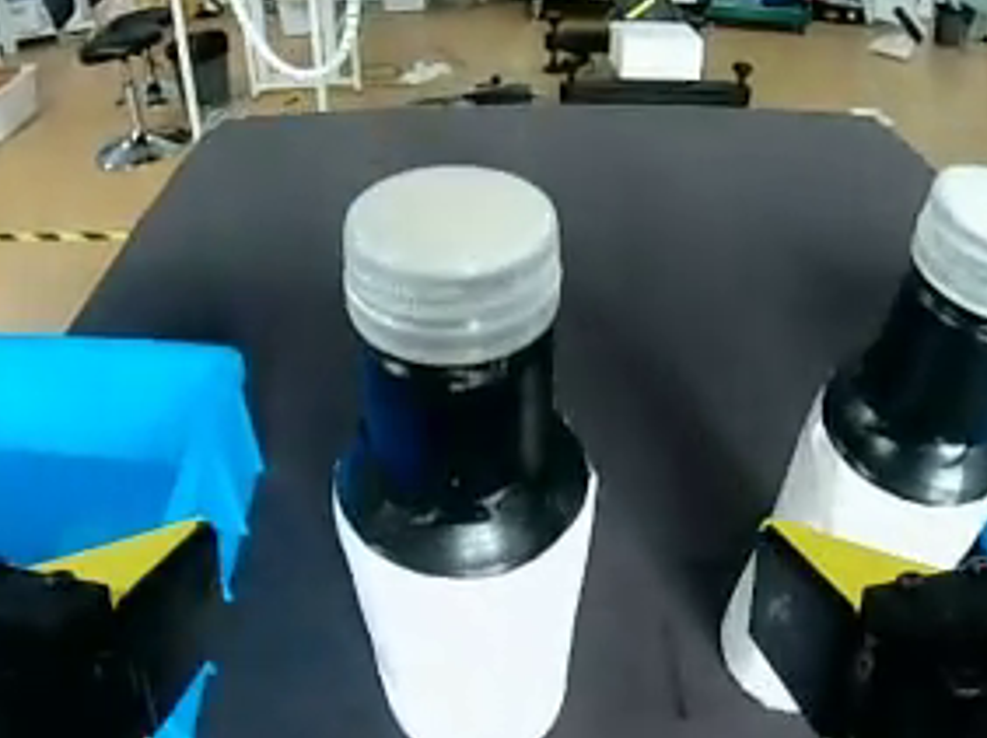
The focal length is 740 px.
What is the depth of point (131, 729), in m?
0.072
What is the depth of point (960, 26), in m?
3.711
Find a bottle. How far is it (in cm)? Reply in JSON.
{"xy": [463, 480], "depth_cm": 14.1}
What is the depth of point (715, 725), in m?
0.227
